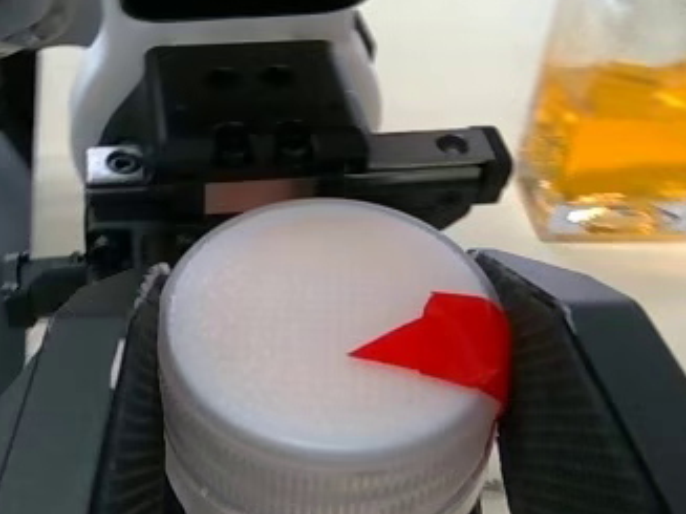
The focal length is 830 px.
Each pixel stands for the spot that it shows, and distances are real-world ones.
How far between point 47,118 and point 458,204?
307mm

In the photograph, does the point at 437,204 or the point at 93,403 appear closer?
the point at 93,403

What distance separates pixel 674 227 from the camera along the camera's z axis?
393mm

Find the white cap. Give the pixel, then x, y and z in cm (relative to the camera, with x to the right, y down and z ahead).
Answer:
(317, 361), at (-0.3, 1.1, 8.5)

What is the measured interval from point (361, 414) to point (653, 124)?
0.31 m

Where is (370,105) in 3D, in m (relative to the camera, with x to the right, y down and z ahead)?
(0.005, -0.030, 0.163)

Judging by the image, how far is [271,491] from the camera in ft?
0.26

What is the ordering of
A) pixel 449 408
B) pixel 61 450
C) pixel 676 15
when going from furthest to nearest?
pixel 676 15 > pixel 449 408 > pixel 61 450

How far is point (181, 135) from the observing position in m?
0.13

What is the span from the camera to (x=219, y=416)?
8.0cm

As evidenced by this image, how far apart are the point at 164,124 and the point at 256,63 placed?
0.02m

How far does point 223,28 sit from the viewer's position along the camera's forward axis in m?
0.14

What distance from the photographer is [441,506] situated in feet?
0.29

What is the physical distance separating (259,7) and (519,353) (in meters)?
0.08

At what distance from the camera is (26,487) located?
5.9 centimetres

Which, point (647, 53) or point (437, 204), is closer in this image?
point (437, 204)

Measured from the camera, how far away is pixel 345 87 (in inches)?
5.80

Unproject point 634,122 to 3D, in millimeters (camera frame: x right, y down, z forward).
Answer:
(120, -56, 355)
